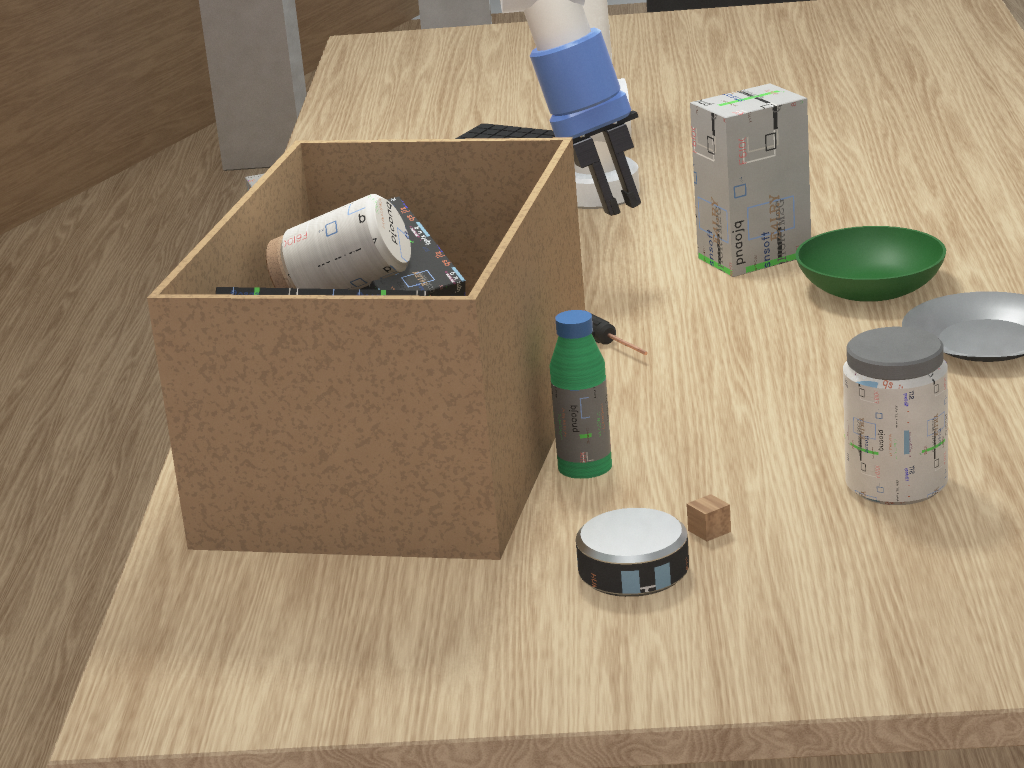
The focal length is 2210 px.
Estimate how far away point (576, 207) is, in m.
1.995
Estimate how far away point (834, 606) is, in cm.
162.0
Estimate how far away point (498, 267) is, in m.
1.707
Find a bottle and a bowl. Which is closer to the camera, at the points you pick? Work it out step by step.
Bottle: at (579, 399), depth ≈ 181.4 cm
Bowl: at (871, 261), depth ≈ 220.9 cm
Comparison: 181.4 < 220.9
Closer to the camera: bottle
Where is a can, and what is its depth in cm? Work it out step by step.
Location: (632, 552)
Edge pixels: (577, 552), (688, 552)
Size in pixels = 688 - 577 = 111 px
Physical size ≈ 8.4 cm
Distance = focal length * physical size / size in pixels = 2210 * 8.4 / 111 = 167.2 cm
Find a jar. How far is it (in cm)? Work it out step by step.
Location: (895, 415)
Edge pixels: (895, 327), (895, 504)
Size in pixels = 504 - 327 = 177 px
Physical size ≈ 14.0 cm
Distance = focal length * physical size / size in pixels = 2210 * 14.0 / 177 = 174.8 cm
